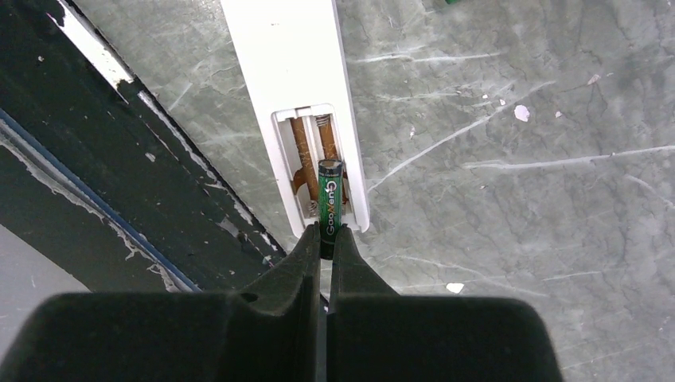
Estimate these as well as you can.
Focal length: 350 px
### depth of the green battery at x=329, y=199
Roughly 13.7cm.

### Which of the spot at x=341, y=29 and the spot at x=118, y=183 is at the front, depth-wise?
The spot at x=341, y=29.

### Can you measure the green battery at x=329, y=199 to the spot at x=118, y=183?
Roughly 11.1cm.

### If you measured from the camera, how much farther would the spot at x=247, y=281 be than the spot at x=343, y=148?
Roughly 6.9cm.

